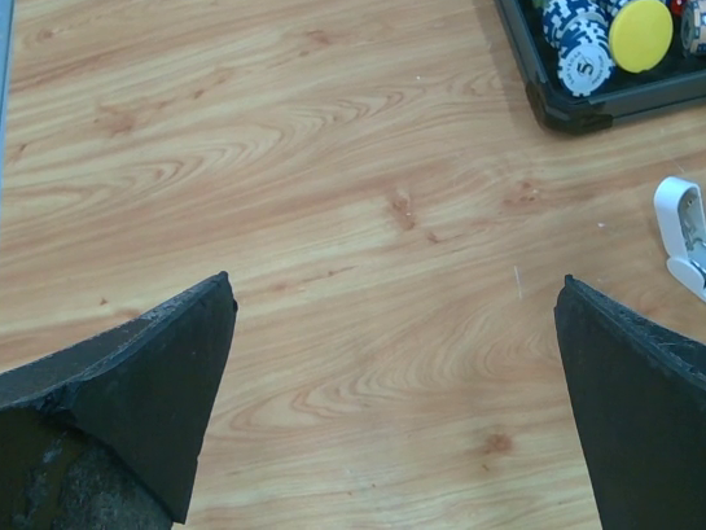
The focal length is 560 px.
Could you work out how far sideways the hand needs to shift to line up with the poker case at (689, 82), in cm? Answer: Right: 19 cm.
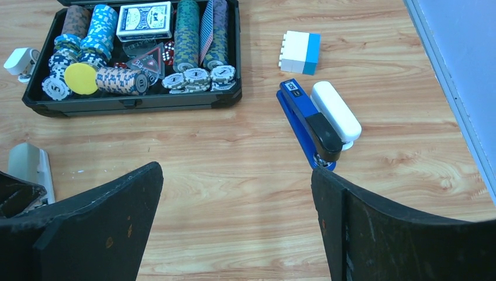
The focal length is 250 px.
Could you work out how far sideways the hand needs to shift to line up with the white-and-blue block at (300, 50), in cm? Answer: Right: 10 cm.
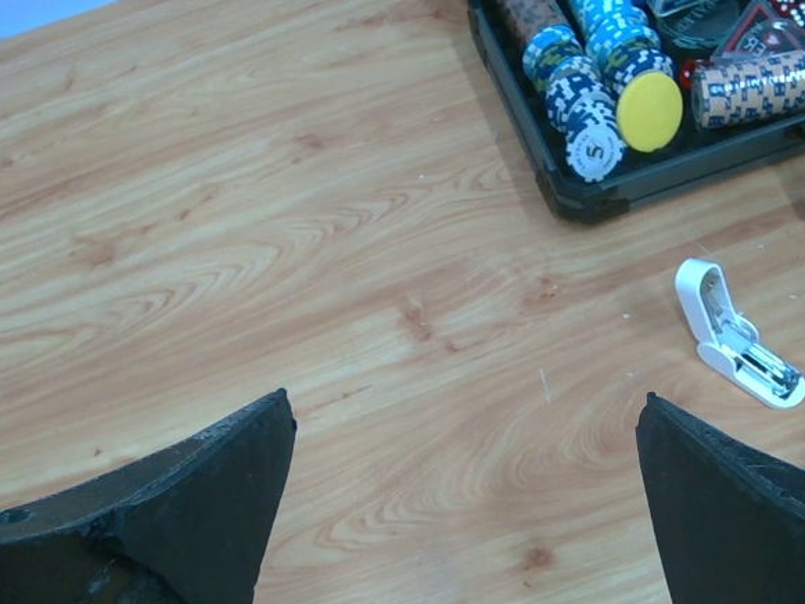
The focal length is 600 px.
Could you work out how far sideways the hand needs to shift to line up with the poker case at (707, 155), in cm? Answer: Right: 15 cm.
